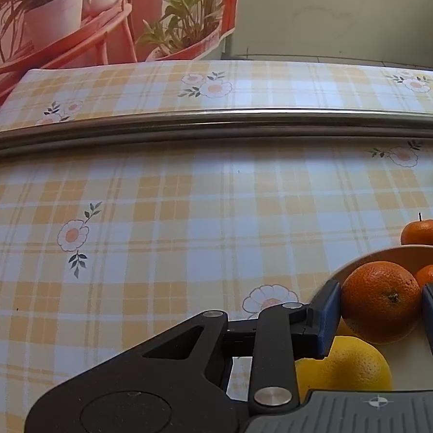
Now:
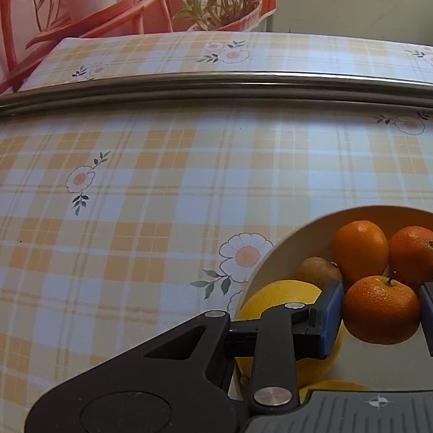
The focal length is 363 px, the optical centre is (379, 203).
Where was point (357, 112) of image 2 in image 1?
[352, 146]
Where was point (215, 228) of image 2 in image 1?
[234, 283]
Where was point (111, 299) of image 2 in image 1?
hidden
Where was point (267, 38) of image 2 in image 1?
[247, 68]
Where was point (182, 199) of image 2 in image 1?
[191, 253]
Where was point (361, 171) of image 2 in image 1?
[366, 209]
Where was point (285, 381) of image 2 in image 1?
on the gripper
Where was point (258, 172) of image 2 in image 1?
[266, 219]
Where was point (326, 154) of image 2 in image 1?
[330, 194]
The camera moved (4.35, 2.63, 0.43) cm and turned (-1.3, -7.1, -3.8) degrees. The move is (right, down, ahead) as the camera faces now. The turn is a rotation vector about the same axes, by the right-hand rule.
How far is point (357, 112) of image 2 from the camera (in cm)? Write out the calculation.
Same point in image 1: (352, 146)
Lens distortion: small
Corrected for the turn = (352, 146) rotated by (1.3, 7.1, 3.8) degrees = (401, 137)
Parallax in x = 401 − 357 = 44 px
Pixels from centre = 401 − 379 = 22 px
Depth = (focal length × move right − pixels from centre × move ahead) / parallax = (363 × 4.35 − 22 × 0.43) / 44 = (1579.05 − 9.46) / 44 = 1569.59 / 44 = 35.7 cm
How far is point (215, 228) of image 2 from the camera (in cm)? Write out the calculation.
Same point in image 1: (234, 283)
Lens distortion: too large to triangulate
Depth by eye ≈ 24.4 cm
